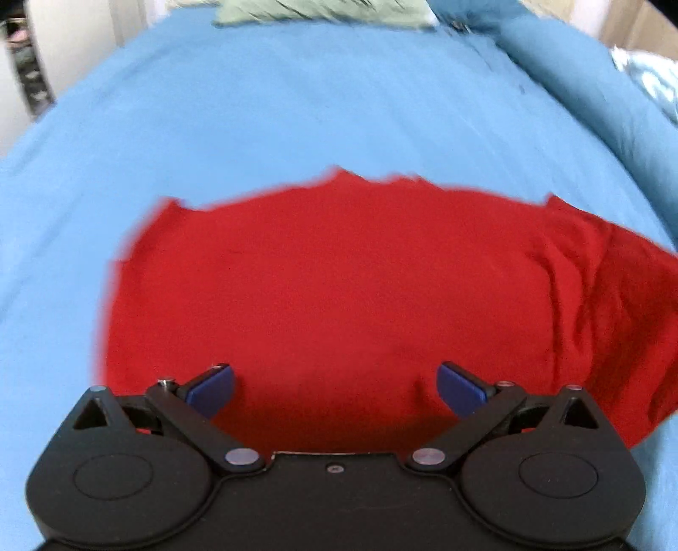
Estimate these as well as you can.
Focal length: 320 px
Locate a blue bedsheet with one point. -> (296, 106)
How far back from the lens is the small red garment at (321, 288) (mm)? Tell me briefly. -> It's about 206mm away.
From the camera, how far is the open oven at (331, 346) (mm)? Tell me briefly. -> I don't see any open oven in this image.
